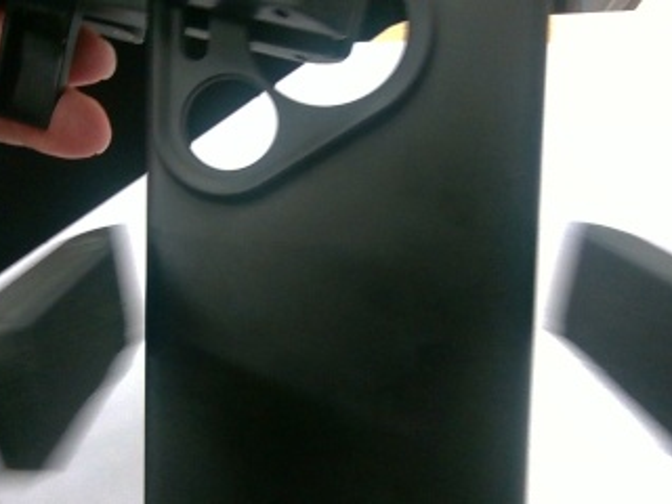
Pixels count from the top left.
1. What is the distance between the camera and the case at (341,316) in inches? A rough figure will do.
3 in or so.
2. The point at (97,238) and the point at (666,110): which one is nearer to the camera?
The closer one is the point at (97,238).
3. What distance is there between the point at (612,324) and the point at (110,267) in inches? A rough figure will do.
I'd say 3 in.
